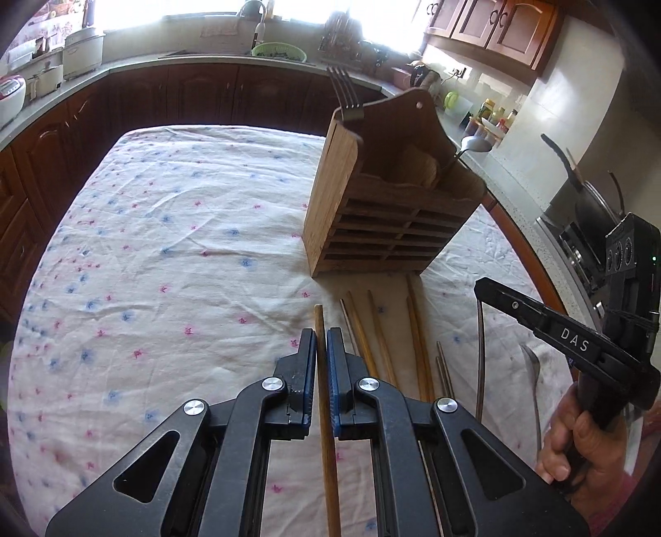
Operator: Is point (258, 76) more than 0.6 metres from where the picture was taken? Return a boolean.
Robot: true
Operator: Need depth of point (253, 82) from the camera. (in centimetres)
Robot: Depth: 94.2 centimetres.
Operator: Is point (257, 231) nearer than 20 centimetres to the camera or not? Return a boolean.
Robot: false
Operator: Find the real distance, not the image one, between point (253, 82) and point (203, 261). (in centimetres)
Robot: Straight line: 115.9 centimetres.
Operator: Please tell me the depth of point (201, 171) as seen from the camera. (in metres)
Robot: Around 0.302 metres.
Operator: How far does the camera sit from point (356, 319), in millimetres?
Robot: 229 millimetres or so.
